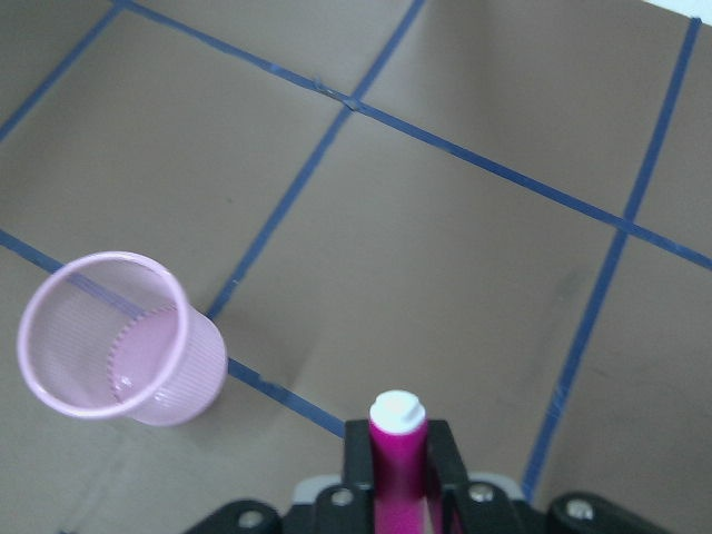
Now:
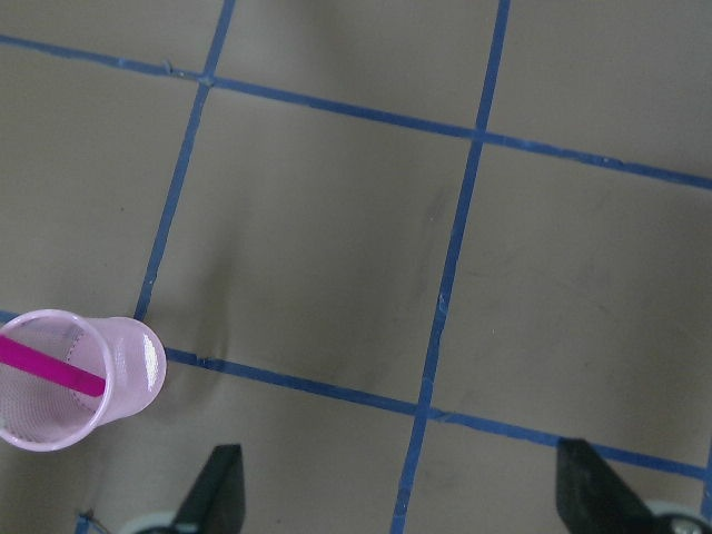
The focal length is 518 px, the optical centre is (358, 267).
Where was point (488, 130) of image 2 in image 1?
[636, 223]
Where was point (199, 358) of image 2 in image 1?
[262, 381]
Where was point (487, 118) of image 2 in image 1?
[636, 210]
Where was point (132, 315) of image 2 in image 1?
[204, 310]
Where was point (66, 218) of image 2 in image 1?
[167, 194]
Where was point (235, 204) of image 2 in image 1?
[348, 226]
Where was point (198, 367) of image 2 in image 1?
[257, 391]
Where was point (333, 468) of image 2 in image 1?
out of view
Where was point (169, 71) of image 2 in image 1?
[318, 87]
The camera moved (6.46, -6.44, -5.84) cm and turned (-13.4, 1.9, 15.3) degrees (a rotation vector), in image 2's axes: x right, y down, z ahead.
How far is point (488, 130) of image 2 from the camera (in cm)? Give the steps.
Match in image 1: (636, 223)
Lens distortion: small
With the camera's turn undone = (636, 223) rotated by (13.4, -1.9, -15.3) degrees = (593, 24)
Parallax in y = 24 - 130 = -106 px
Pixels from centre = 24 - 267 = -243 px
Depth = (focal length * move down - pixels from centre * move ahead) / parallax = (518 * (-6.44) - (-243) * (-5.84)) / (-106) = (-3335.92 - 1419.12) / (-106) = -4755.04 / (-106) = 44.9 cm
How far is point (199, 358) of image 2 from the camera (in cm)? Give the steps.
Match in image 1: (262, 381)
Lens distortion: small
With the camera's turn undone = (262, 381) rotated by (13.4, -1.9, -15.3) degrees = (264, 283)
Parallax in y = 283 - 358 = -75 px
Pixels from centre = 283 - 267 = 16 px
Depth = (focal length * move down - pixels from centre * move ahead) / parallax = (518 * (-6.44) - 16 * (-5.84)) / (-75) = (-3335.92 - (-93.44)) / (-75) = -3242.48 / (-75) = 43.2 cm
